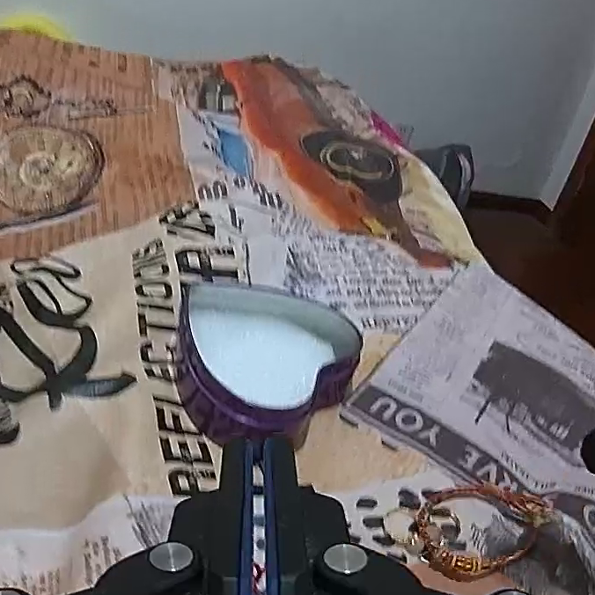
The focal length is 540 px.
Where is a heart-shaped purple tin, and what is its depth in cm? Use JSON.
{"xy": [251, 356], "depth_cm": 27.3}
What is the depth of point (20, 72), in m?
0.565
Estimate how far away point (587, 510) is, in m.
0.228
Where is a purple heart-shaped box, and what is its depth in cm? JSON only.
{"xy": [222, 416], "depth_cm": 24.3}
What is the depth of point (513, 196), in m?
2.093
